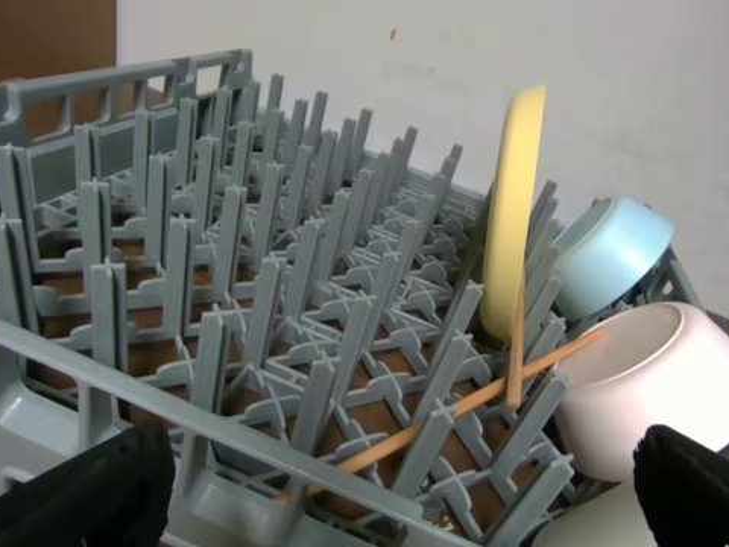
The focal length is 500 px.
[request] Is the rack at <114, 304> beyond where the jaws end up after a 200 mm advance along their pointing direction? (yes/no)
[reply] no
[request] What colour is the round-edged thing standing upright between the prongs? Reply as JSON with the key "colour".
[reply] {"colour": "yellow"}
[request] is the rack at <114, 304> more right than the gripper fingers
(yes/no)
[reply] no
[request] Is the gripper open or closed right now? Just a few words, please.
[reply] It's open.
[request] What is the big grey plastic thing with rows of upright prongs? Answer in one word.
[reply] Rack
